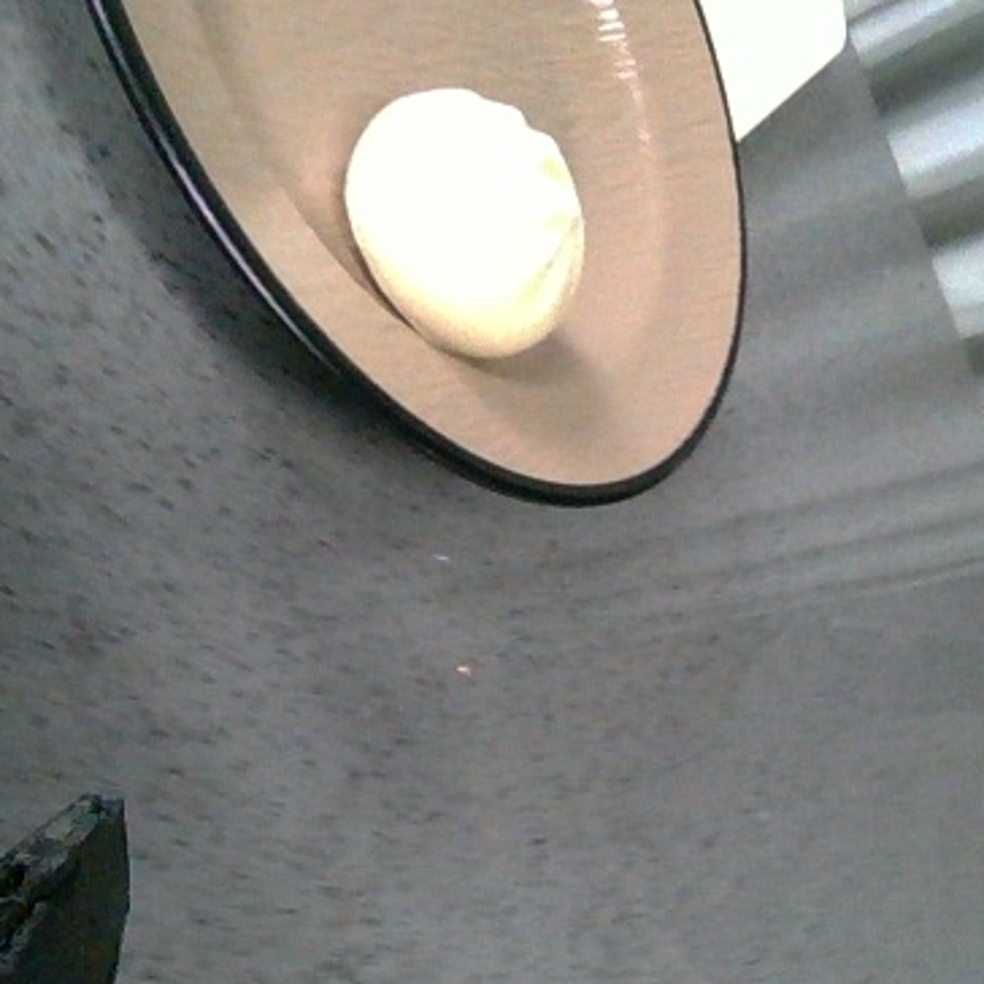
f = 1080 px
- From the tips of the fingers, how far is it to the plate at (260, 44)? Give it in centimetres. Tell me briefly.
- 20.0 centimeters away.
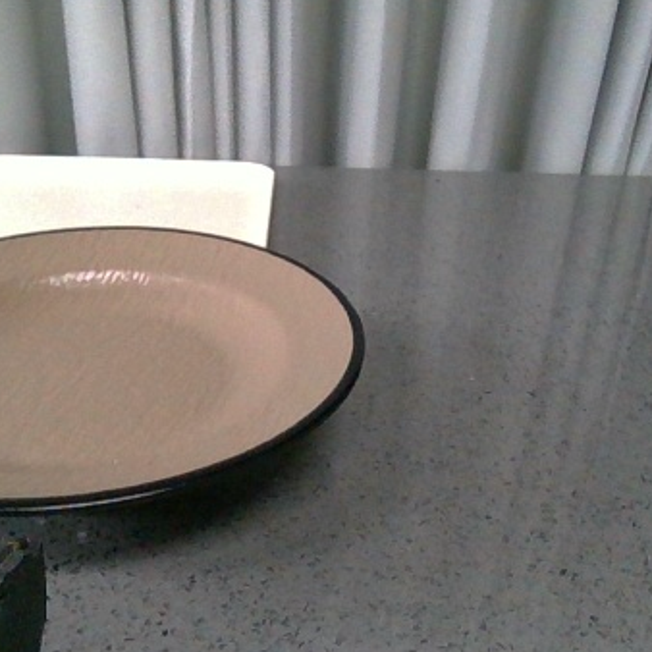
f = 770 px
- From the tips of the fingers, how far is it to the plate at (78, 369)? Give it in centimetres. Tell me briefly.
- 25.6 centimeters away.
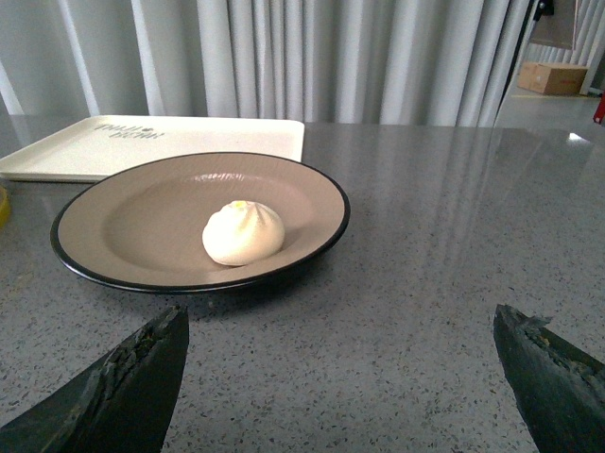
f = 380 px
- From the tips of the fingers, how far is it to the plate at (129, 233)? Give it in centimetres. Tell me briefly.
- 24.9 centimeters away.
